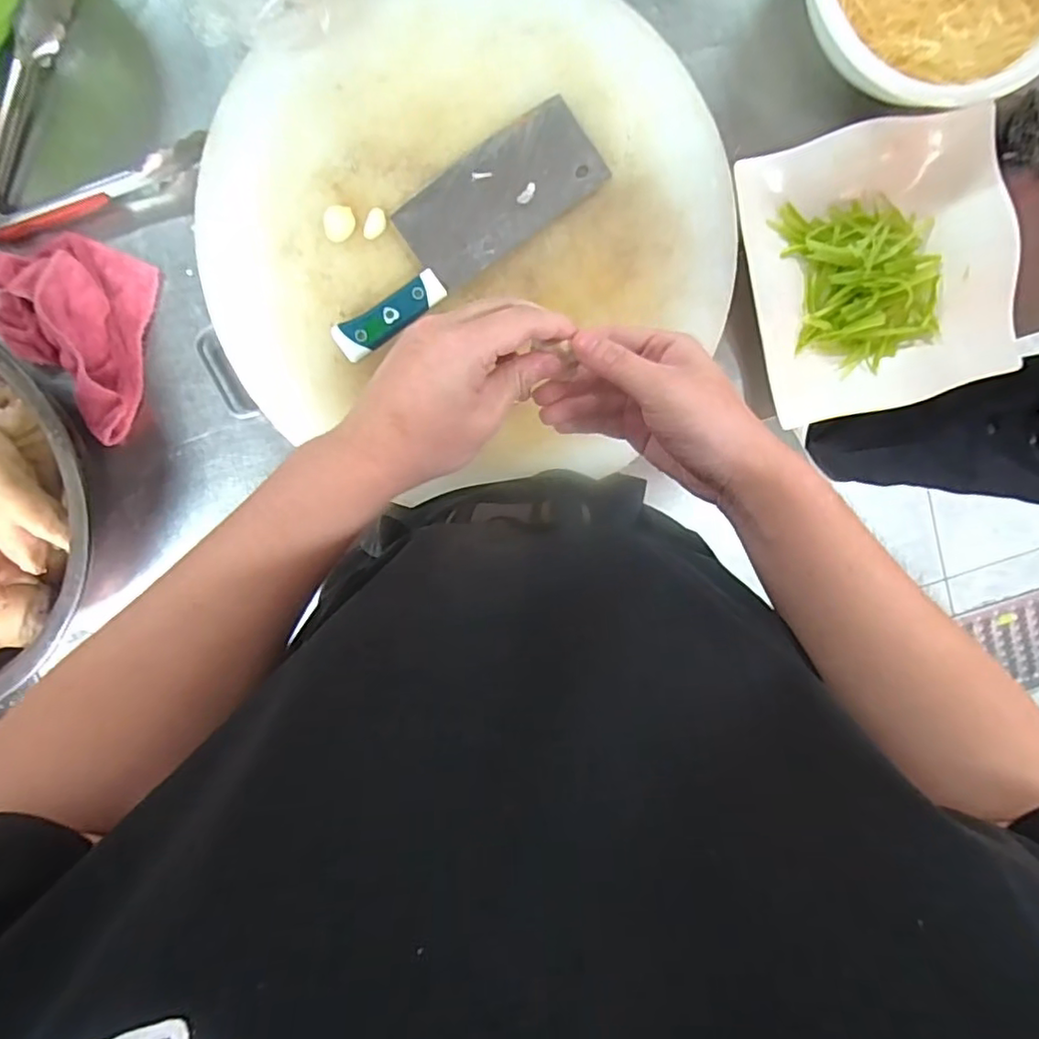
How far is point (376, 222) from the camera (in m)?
0.511
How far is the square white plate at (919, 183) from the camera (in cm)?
55.9
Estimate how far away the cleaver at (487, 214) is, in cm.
51.1
